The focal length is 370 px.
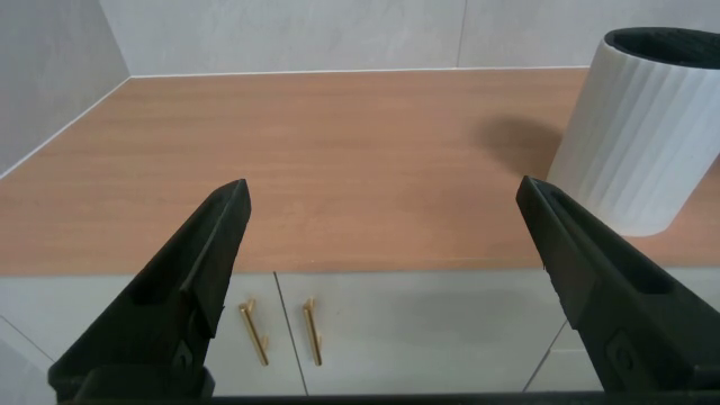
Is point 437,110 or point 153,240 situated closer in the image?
point 153,240

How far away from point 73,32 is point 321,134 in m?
0.531

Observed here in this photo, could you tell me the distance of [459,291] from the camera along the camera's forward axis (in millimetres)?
468

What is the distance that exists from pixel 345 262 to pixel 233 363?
0.361m

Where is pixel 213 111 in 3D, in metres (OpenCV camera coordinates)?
(-0.284, -0.187, 0.720)

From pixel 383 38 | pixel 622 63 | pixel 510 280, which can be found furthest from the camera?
pixel 383 38

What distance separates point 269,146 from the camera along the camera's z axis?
61.3 cm

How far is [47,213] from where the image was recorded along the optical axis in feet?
1.639

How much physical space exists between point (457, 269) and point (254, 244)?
0.239 meters

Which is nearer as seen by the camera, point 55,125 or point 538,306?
point 538,306

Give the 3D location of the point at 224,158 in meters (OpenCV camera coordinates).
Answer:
(-0.214, -0.078, 0.589)

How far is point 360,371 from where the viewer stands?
66.2 centimetres

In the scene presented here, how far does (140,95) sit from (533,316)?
0.871 meters

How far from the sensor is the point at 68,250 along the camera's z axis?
0.447 meters

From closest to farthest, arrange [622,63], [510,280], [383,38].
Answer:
1. [622,63]
2. [510,280]
3. [383,38]

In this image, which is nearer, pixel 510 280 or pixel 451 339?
pixel 510 280

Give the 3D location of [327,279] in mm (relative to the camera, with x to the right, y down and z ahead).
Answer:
(-36, 87, 437)

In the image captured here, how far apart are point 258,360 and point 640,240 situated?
1.918 feet

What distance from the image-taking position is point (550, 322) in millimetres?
534

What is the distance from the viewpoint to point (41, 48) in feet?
2.087

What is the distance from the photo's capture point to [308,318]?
479mm

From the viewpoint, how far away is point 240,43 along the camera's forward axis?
0.837 meters

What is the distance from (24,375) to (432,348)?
2.218 ft
